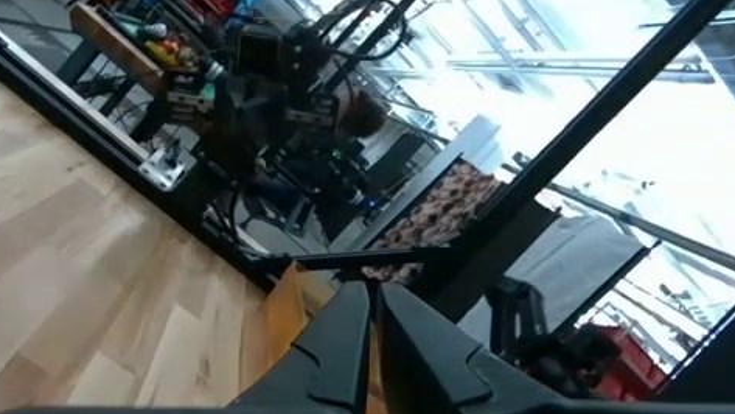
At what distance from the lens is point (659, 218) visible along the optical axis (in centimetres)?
430.9

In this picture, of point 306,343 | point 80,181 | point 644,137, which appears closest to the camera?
point 306,343

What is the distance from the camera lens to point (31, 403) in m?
0.29

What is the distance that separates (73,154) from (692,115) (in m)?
3.79

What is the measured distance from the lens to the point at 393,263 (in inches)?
30.91

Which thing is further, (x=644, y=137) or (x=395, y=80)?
(x=395, y=80)

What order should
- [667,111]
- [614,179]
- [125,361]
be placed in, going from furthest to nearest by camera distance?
[614,179]
[667,111]
[125,361]

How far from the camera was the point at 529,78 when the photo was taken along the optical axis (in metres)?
4.74

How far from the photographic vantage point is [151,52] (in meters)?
1.78

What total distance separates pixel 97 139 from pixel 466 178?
12.311ft

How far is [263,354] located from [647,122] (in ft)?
12.84

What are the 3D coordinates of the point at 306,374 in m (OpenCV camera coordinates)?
(-0.008, 0.022, 0.065)

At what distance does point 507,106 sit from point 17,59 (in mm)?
4524

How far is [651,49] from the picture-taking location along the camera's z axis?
0.76m

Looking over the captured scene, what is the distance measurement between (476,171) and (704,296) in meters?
1.98

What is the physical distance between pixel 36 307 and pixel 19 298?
0.01 m

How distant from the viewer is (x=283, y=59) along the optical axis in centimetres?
53.2

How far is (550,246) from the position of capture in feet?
11.01

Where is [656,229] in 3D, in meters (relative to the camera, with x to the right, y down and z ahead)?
(2.316, 0.184, 4.203)

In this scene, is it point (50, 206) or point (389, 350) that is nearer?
point (389, 350)

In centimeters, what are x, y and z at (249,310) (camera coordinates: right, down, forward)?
(-15.5, 13.5, 64.7)

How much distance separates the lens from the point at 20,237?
0.40 meters

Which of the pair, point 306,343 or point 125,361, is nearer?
point 306,343
